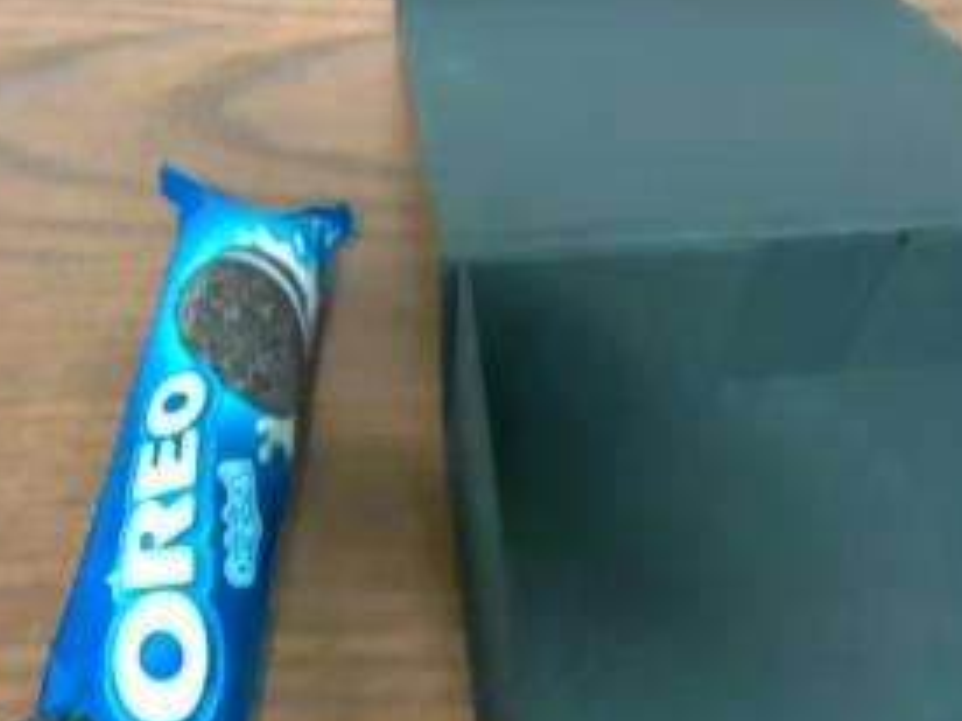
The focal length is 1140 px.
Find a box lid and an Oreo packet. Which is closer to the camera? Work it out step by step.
Box lid: at (690, 85), depth ≈ 36.5 cm
Oreo packet: at (162, 638), depth ≈ 26.2 cm
Comparison: 26.2 < 36.5
Closer: Oreo packet
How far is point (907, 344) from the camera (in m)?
0.349
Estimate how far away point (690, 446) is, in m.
0.344
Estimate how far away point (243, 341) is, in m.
0.299
